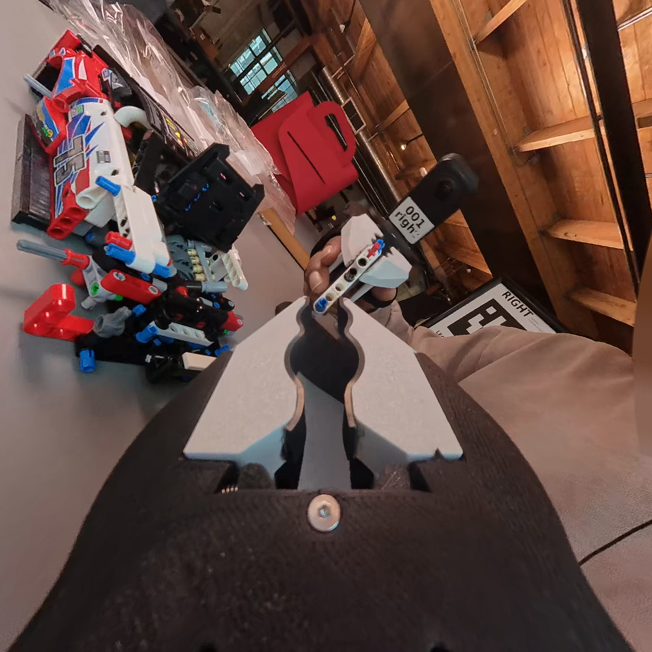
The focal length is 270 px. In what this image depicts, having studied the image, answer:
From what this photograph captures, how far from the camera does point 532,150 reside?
137.52 inches

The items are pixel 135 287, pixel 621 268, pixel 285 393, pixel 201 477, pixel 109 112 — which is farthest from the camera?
pixel 621 268

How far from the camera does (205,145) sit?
385 millimetres

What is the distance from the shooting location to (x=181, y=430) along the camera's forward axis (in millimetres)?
69

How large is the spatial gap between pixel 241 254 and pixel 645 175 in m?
3.847

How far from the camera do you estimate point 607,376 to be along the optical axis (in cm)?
28.3

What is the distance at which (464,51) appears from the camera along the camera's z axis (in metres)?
3.018

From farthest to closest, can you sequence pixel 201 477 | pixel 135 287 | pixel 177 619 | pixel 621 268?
pixel 621 268 > pixel 135 287 > pixel 201 477 > pixel 177 619

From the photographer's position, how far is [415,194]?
0.267 metres

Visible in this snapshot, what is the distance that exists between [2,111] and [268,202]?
360 millimetres

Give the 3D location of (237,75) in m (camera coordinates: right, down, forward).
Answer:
(-1.522, -4.314, 4.705)

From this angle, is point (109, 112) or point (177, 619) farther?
point (109, 112)

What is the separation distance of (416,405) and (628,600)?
0.223m

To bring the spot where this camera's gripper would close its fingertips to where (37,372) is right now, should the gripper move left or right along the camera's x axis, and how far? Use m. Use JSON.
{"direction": "left", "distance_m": 0.108}

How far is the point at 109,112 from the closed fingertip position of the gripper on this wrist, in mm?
180

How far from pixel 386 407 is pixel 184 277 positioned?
15.0 centimetres

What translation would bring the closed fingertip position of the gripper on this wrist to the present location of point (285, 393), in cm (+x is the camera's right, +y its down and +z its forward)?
(-1.2, 3.4, -7.3)

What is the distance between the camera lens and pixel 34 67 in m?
0.217

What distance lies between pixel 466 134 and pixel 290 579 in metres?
4.687

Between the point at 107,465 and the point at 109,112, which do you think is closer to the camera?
the point at 107,465

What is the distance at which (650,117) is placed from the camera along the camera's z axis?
6.870 feet

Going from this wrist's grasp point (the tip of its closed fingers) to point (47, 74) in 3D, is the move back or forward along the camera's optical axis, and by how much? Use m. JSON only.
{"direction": "forward", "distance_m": 0.042}

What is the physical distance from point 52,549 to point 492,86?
4.676 m

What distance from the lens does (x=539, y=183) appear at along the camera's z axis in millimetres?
3667

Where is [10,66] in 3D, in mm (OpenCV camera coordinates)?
(-221, -182, 192)

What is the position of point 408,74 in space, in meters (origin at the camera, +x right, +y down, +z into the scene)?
(1.086, -3.303, 3.593)
